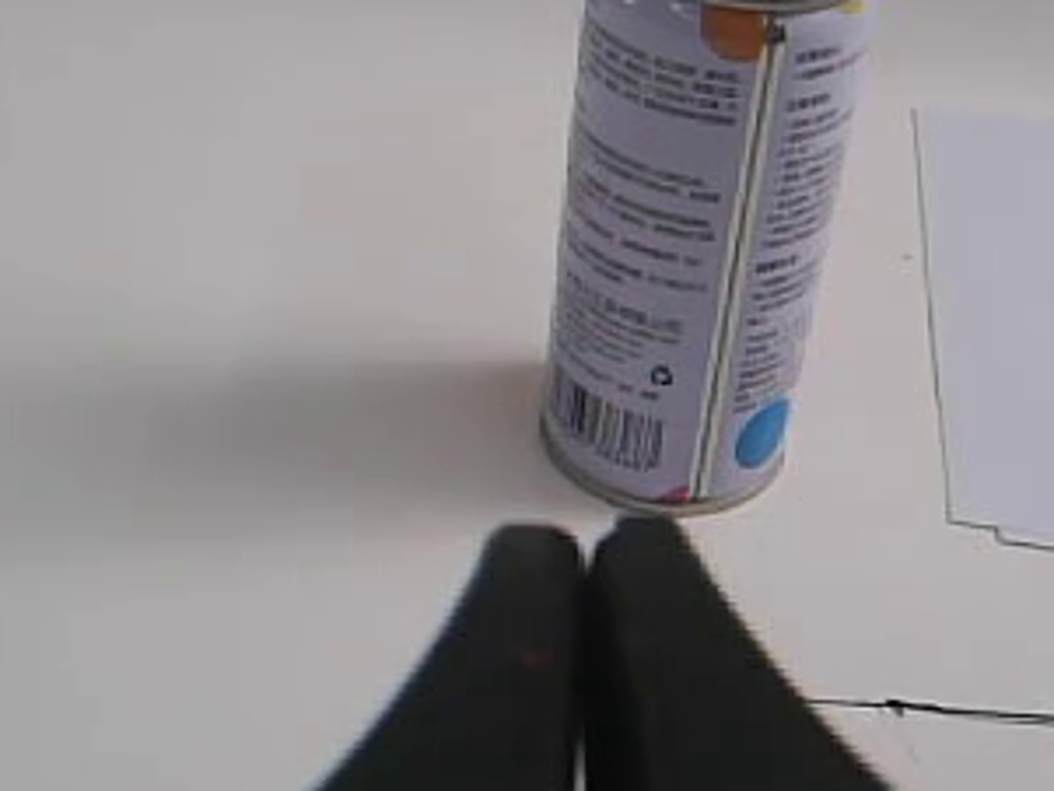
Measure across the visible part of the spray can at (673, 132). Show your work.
Physical span ~ 5.7 cm
Opposite edges: (571, 117), (844, 159)
Span in the image = sqrt((844 - 571)**2 + (159 - 117)**2) = 276 px
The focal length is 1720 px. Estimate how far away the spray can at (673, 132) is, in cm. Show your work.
Distance = focal length * physical span / span in the image = 1720 * 5.7 / 276 = 35.5 cm
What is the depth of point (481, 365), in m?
0.44
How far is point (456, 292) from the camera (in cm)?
46.8
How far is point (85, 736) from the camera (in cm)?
33.4
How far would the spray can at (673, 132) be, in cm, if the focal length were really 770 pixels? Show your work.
Distance = focal length * physical span / span in the image = 770 * 5.7 / 276 = 15.9 cm
